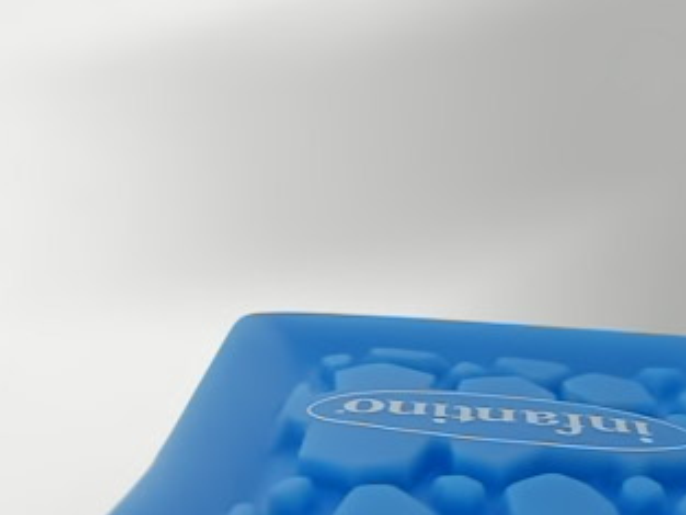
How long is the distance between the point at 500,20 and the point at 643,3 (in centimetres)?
2.3

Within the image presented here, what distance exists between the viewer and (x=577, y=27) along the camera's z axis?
178 mm

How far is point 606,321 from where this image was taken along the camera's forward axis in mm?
189

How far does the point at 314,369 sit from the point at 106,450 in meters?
0.116

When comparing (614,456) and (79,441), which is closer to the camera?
(614,456)

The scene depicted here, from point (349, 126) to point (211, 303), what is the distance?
4.0 cm

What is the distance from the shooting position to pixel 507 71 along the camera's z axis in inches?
7.14

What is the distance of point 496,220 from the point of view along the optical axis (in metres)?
0.187

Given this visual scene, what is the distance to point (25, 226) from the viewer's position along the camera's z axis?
19.9 centimetres

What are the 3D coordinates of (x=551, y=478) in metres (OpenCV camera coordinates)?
(0.015, 0.016, 0.079)

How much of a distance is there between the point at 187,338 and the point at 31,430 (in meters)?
0.034

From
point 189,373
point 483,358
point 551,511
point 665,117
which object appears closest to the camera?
point 551,511

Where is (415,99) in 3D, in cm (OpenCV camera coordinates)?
(1.2, -2.6, 18.5)

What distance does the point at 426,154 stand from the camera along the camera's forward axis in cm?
18.7

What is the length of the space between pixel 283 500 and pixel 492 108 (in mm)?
116

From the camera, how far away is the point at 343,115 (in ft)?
0.614

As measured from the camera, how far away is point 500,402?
9.3 centimetres

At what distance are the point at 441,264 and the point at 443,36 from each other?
0.038m

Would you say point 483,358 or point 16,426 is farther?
point 16,426

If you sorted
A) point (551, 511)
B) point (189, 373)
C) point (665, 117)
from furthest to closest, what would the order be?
1. point (189, 373)
2. point (665, 117)
3. point (551, 511)

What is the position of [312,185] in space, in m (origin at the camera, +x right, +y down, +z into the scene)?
(-0.005, -0.012, 0.191)

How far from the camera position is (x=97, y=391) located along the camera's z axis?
205 millimetres
